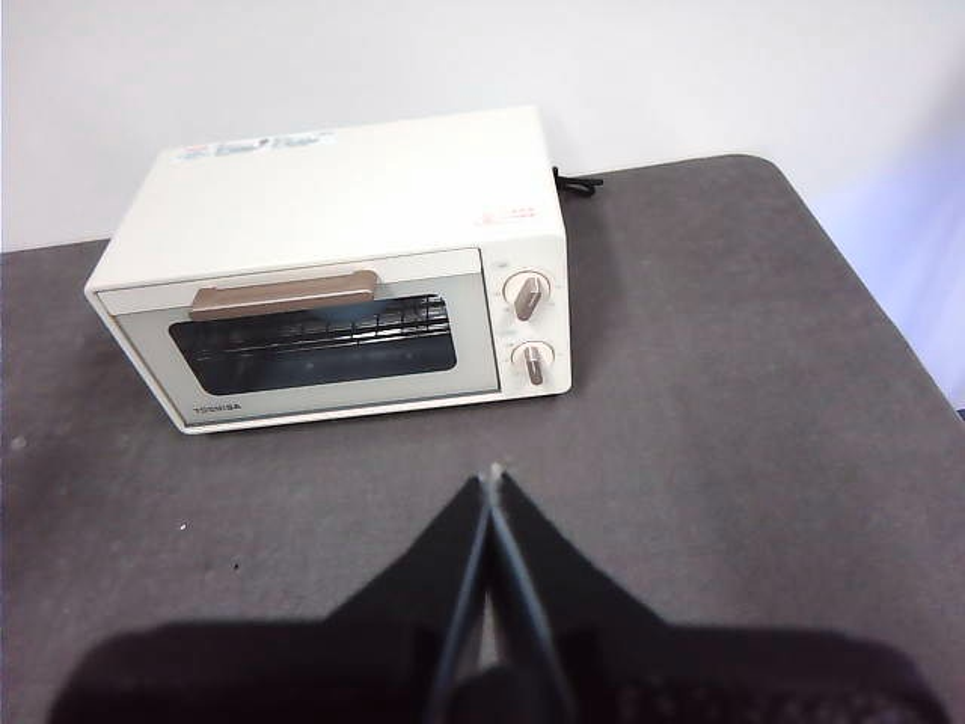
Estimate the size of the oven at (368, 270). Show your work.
Real size ≈ 35.6 cm
Endpoints: (90, 300), (566, 249)
Size in pixels = √((566 - 90)² + (300 - 249)²) = 479 px
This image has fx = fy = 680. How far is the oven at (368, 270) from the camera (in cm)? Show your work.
Depth = focal length × real size / size in pixels = 680 × 35.6 / 479 = 50.5 cm
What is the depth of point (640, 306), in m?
0.736
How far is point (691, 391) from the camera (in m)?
0.646
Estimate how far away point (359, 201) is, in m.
0.547
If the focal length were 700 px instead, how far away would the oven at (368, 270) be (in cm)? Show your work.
Depth = focal length × real size / size in pixels = 700 × 35.6 / 479 = 52.0 cm
